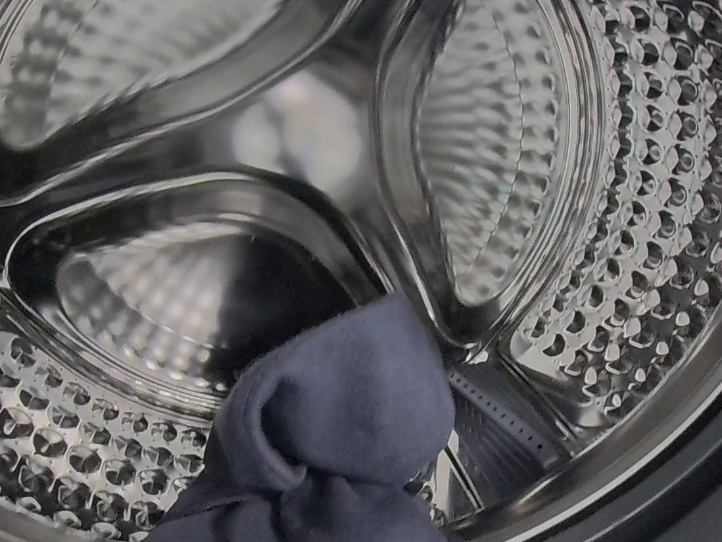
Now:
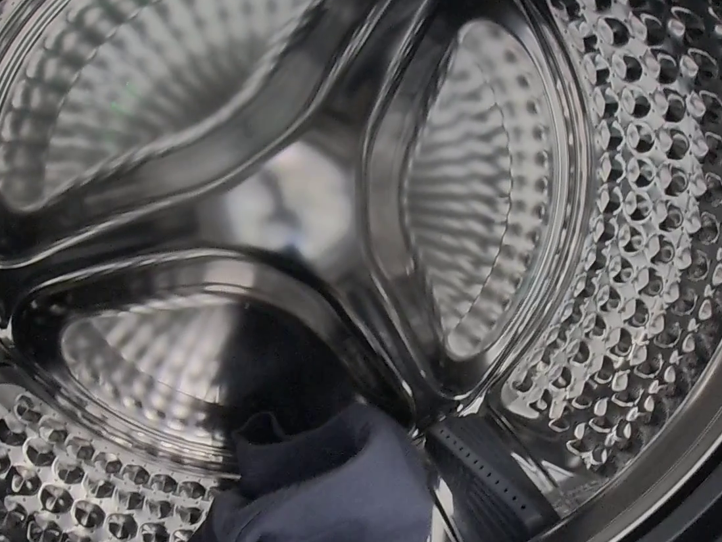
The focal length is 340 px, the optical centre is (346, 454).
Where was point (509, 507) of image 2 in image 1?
[524, 447]
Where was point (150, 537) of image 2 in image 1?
[149, 485]
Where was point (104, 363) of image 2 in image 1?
[101, 310]
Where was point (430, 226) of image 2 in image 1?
[438, 172]
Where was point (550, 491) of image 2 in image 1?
[563, 435]
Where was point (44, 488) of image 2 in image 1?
[37, 432]
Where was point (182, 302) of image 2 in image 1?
[185, 234]
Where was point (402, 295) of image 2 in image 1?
[414, 234]
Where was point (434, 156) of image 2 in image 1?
[442, 103]
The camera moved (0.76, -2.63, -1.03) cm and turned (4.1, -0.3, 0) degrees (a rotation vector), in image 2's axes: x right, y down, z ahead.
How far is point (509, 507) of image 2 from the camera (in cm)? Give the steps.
In image 1: (524, 447)
Lens distortion: too large to triangulate
Depth ≈ 21.9 cm
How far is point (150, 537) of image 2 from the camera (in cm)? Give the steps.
In image 1: (149, 485)
Lens distortion: too large to triangulate
Depth ≈ 24.7 cm
